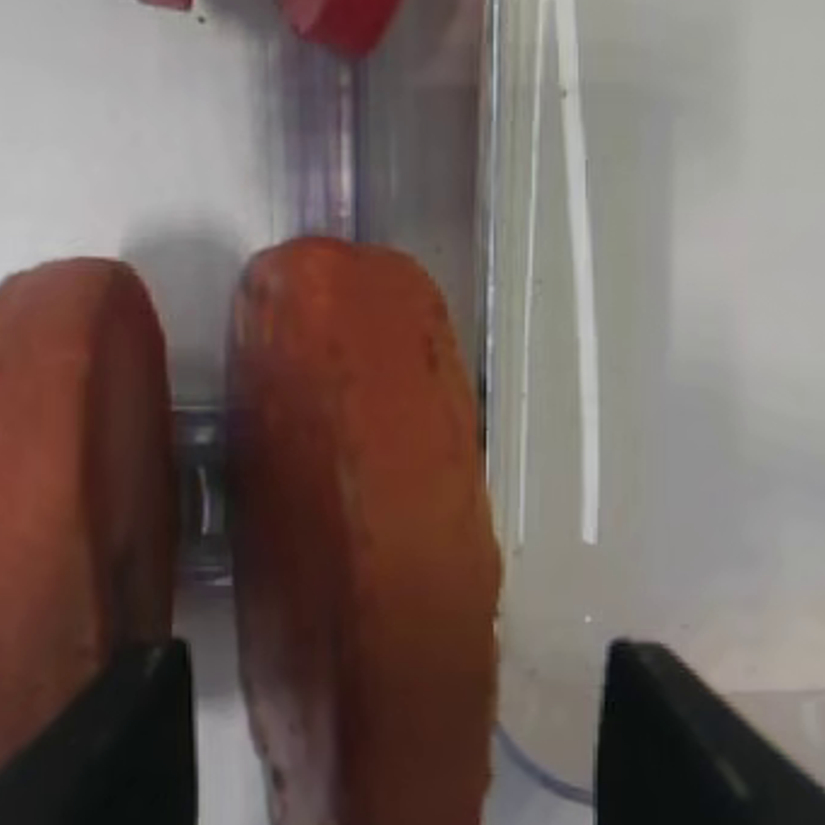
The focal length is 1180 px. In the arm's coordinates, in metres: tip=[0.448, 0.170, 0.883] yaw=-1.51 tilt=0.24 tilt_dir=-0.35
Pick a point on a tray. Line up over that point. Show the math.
Tray: at (777, 252)
Where the gripper would land: (396, 671)
Offset right in the picture ≈ 0.082 m
Offset up in the picture ≈ 0.042 m
Picture right, in the arm's axes = (cos(yaw), sin(yaw)) = (cos(-1.51), sin(-1.51)) = (0.061, -0.998)
Picture up, in the arm's axes = (-sin(yaw), cos(yaw)) = (0.998, 0.061)
Move = offset right × picture right + offset up × picture up = 0.082 × (0.061, -0.998) + 0.042 × (0.998, 0.061) = (0.047, -0.079) m
New position = tip + move = (0.448, 0.170) + (0.047, -0.079) = (0.495, 0.091) m
Length of the move = √(0.047² + (-0.079)²) = 0.092 m
Lined up to begin with (within 0.02 m)? 0.092 ≥ 0.02, so no
